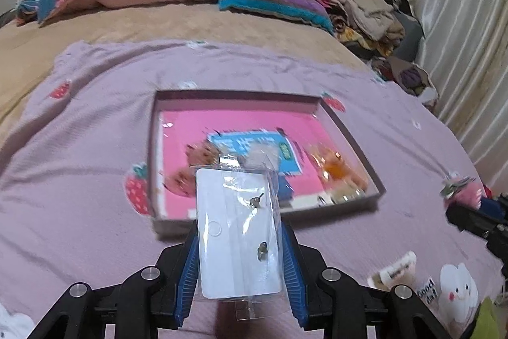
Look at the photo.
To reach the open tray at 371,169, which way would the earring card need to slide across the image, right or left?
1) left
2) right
2) right
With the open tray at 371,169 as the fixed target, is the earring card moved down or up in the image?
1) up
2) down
1) up
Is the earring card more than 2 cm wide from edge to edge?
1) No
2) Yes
2) Yes
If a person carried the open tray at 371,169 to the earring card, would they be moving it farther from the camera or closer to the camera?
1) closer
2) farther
1) closer
